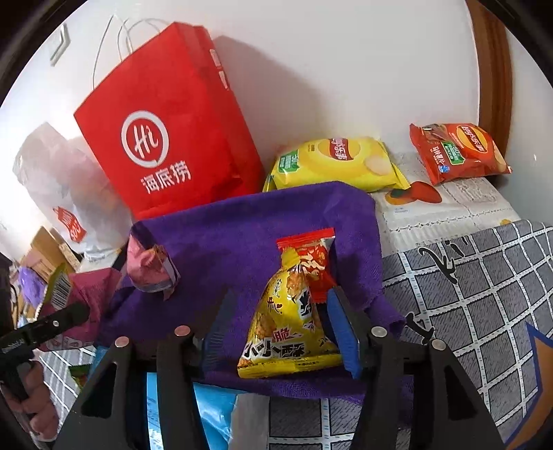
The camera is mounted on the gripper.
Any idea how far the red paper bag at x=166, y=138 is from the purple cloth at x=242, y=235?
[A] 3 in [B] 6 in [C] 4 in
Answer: [B]
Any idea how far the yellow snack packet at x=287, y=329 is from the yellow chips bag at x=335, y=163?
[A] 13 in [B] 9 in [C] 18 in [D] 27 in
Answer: [B]
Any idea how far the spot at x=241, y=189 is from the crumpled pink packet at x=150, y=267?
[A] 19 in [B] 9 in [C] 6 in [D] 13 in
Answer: [C]
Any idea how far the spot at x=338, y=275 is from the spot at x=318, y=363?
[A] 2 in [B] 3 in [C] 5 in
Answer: [B]
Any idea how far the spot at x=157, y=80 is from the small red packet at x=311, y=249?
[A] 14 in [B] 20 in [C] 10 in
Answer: [C]
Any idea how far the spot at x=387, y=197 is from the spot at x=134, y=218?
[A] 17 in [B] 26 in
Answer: [A]
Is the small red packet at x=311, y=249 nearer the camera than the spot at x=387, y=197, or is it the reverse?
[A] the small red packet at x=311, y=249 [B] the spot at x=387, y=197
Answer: [A]
